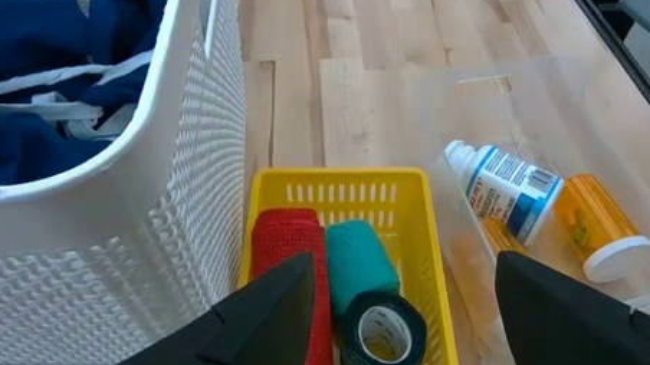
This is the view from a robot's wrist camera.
In this picture, how far from the camera is the point at [84, 188], in mm?
103
Please estimate how far the point at [110, 85] lies from the point at [493, 230]. I need it in mm.
263
What's the range from the camera to the point at [368, 153], in mm?
413
Find out if the point at [630, 354] is farther than 30 mm from the camera
Yes or no?
Yes.
Quick one: depth of the point at [493, 230], in mm?
321
How far into the scene is the point at [404, 354], counting from the camera, in mm?
240
Kindly provide the distance between the point at [630, 354] and the point at [84, 188]. I need it in mm.
104
Camera distance of the point at [570, 224], in mm?
335
